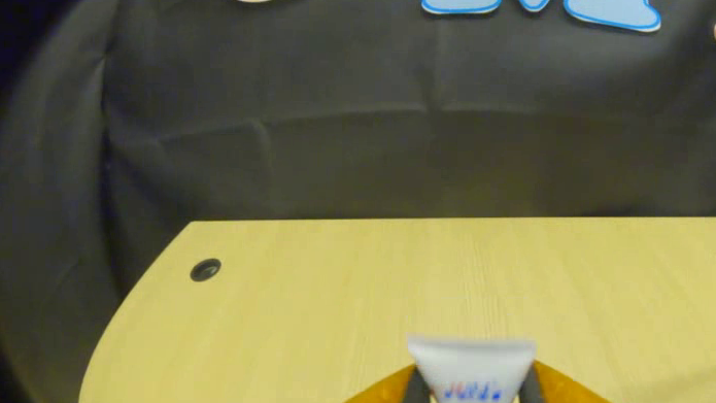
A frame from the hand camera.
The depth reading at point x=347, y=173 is 61.7 centimetres.
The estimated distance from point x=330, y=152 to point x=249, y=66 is 26.8 centimetres.
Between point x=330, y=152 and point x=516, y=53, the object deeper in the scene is point x=330, y=152.
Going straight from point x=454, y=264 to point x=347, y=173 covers 28.1 centimetres.
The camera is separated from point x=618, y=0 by 34.6 centimetres.
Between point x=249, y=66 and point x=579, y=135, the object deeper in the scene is point x=249, y=66.
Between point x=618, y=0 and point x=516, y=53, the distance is 24.7 centimetres.
